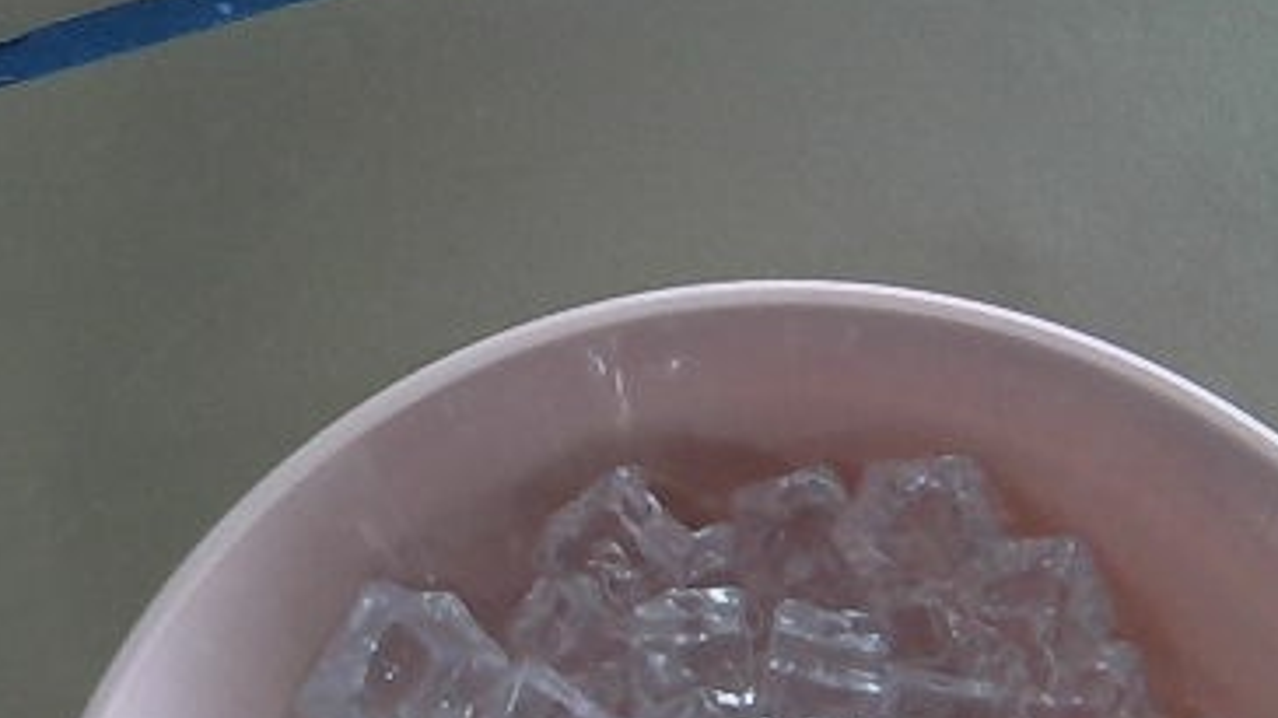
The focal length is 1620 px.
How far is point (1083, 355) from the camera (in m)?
0.200
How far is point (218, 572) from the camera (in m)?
0.215
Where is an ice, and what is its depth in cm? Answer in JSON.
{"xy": [404, 670], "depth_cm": 26.4}
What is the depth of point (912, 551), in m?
0.260
